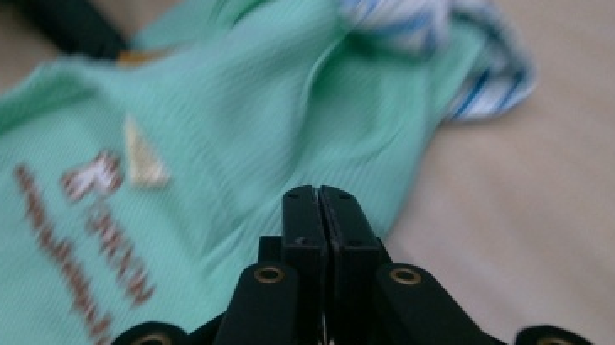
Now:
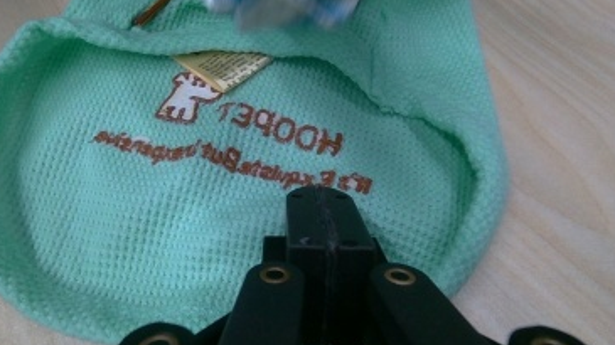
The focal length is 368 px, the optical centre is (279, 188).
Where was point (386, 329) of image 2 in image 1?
on the gripper
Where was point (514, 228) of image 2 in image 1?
hidden
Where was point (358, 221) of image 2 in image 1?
on the gripper
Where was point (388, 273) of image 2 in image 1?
on the gripper
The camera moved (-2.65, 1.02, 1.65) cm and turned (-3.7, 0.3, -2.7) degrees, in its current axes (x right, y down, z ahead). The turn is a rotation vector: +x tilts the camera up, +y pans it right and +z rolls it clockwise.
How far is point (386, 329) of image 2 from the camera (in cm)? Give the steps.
Same point in image 1: it moves with the camera, so can't triangulate
Depth by eye ≈ 5.8 cm
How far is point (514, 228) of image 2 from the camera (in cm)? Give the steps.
Same point in image 1: hidden, so can't triangulate
Depth by eye ≈ 11.1 cm
